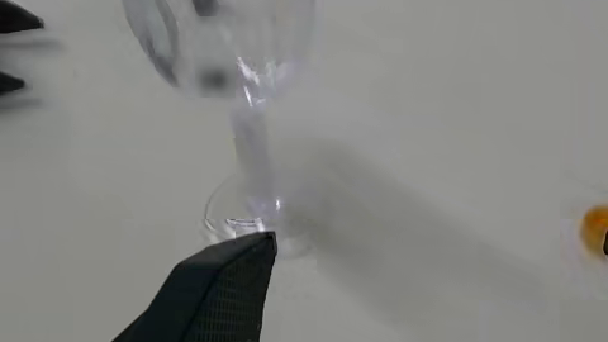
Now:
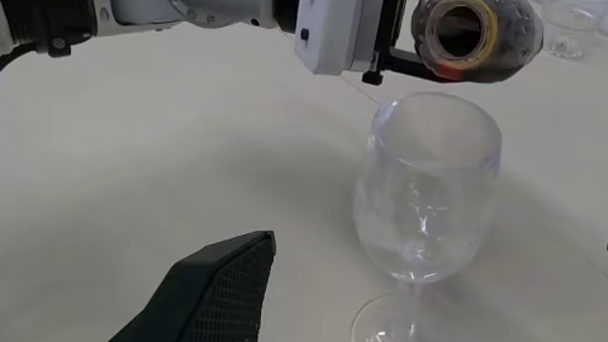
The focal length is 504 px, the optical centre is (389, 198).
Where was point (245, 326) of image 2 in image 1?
on the gripper
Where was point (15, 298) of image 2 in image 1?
out of view
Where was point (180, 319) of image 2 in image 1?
on the gripper
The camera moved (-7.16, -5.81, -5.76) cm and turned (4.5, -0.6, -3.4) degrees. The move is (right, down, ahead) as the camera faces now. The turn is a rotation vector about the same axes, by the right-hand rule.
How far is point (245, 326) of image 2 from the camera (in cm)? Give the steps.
Same point in image 1: it moves with the camera, so can't triangulate
Depth ≈ 8.7 cm
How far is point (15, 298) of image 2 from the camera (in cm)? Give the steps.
Same point in image 1: out of view, so can't triangulate
Depth ≈ 34.6 cm
